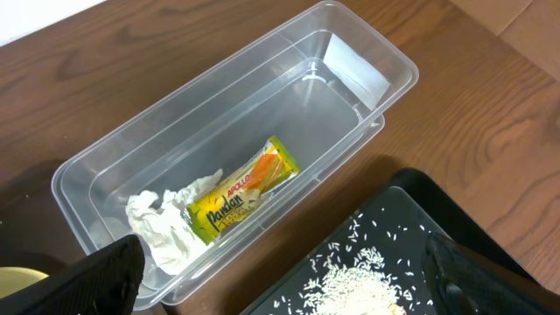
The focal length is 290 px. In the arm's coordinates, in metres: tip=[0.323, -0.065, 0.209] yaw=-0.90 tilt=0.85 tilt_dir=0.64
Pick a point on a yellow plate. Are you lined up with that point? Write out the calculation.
Yellow plate: at (18, 276)
Where the gripper would land, going straight down: (272, 276)
Error right in the picture ≈ -0.237 m
Error up in the picture ≈ -0.003 m
Picture right, in the arm's axes = (cos(yaw), sin(yaw)) = (cos(-0.90), sin(-0.90)) = (0.622, -0.783)
Picture up, in the arm's axes = (-sin(yaw), cos(yaw)) = (0.783, 0.622)
Move = error right × picture right + error up × picture up = -0.237 × (0.622, -0.783) + (-0.003) × (0.783, 0.622) = (-0.150, 0.184) m
New position = tip + move = (0.323, -0.065) + (-0.150, 0.184) = (0.173, 0.119) m
Length of the move = √((-0.150)² + 0.184²) = 0.237 m
Lined up (within 0.02 m)? 0.237 ≥ 0.02, so no
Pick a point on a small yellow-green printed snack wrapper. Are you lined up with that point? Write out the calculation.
Small yellow-green printed snack wrapper: at (232, 201)
Where the gripper would land, going straight down: (272, 276)
Error right in the picture ≈ -0.043 m
Error up in the picture ≈ 0.073 m
Picture right, in the arm's axes = (cos(yaw), sin(yaw)) = (cos(-0.90), sin(-0.90)) = (0.622, -0.783)
Picture up, in the arm's axes = (-sin(yaw), cos(yaw)) = (0.783, 0.622)
Move = error right × picture right + error up × picture up = -0.043 × (0.622, -0.783) + 0.073 × (0.783, 0.622) = (0.030, 0.079) m
New position = tip + move = (0.323, -0.065) + (0.030, 0.079) = (0.353, 0.014) m
Length of the move = √(0.030² + 0.079²) = 0.085 m
Lined up (within 0.02 m)? 0.085 ≥ 0.02, so no
